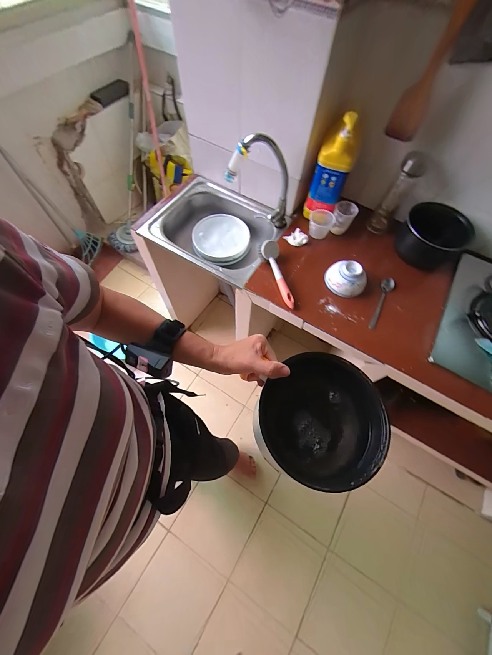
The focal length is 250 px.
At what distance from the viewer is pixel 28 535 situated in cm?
16.3

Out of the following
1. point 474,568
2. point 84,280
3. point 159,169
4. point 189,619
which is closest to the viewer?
point 84,280

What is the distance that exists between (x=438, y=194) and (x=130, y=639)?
1.76 metres

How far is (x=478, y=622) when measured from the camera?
1.00 meters

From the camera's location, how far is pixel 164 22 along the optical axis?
1.25 m

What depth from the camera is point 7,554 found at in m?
0.15

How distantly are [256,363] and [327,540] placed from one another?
1.17 m

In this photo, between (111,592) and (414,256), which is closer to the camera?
(414,256)

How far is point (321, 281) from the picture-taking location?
2.297 feet

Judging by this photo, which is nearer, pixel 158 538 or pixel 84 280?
pixel 84 280

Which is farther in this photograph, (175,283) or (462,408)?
(175,283)

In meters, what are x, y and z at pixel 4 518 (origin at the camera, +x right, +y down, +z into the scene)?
(-0.144, 0.114, 0.151)

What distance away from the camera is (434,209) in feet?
2.35

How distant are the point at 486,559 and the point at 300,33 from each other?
193.3 centimetres

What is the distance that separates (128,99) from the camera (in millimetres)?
1494

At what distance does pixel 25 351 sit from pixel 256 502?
125.8 cm

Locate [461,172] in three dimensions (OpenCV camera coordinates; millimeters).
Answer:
(550, -395, 647)

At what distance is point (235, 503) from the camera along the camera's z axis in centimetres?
115.0

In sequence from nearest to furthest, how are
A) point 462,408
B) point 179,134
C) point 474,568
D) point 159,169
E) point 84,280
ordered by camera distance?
point 84,280 < point 462,408 < point 474,568 < point 179,134 < point 159,169

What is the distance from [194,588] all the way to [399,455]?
3.434 ft

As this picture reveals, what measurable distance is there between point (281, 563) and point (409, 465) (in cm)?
72.6

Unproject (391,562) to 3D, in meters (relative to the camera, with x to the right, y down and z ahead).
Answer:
(0.645, 1.041, 1.122)

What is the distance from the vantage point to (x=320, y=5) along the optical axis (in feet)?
1.45
